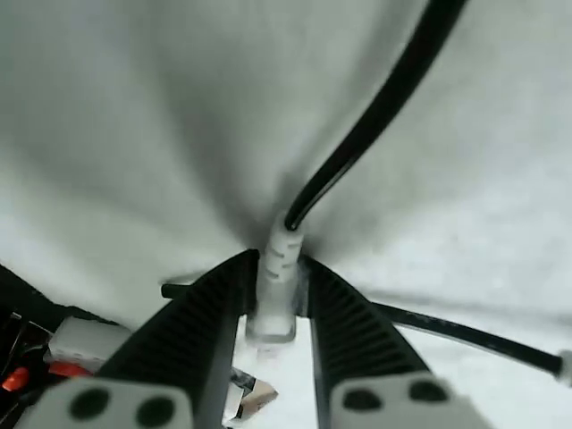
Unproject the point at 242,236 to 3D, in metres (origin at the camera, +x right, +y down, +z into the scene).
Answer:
(-0.012, 0.009, 0.129)

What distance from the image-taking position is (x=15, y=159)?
0.129 m

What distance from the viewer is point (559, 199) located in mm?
92

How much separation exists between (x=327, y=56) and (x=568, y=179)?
0.190ft

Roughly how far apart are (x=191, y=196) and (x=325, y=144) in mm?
46

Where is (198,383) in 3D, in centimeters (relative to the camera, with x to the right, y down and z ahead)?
(-1.7, 3.5, 8.2)

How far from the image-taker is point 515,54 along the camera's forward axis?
0.237 feet

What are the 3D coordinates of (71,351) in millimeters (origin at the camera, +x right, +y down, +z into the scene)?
(-101, 68, 195)

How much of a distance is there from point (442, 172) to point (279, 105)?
0.133ft

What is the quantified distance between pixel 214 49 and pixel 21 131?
0.232 feet

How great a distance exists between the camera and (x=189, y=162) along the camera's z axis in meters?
0.111

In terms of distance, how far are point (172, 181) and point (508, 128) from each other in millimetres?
86

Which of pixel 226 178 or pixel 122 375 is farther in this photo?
pixel 226 178

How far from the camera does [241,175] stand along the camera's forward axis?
110 mm

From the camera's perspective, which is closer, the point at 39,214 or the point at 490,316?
the point at 490,316

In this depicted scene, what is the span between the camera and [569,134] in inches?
3.16

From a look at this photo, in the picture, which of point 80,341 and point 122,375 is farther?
point 80,341

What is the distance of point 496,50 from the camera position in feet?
0.238

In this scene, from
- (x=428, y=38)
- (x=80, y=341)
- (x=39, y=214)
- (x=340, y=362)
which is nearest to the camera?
(x=428, y=38)

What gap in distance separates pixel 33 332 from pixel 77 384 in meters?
0.183

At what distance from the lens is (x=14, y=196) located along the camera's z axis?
0.144 metres

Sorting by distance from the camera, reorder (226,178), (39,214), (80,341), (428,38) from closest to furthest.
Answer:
1. (428,38)
2. (226,178)
3. (39,214)
4. (80,341)

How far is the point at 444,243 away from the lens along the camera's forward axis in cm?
11.0
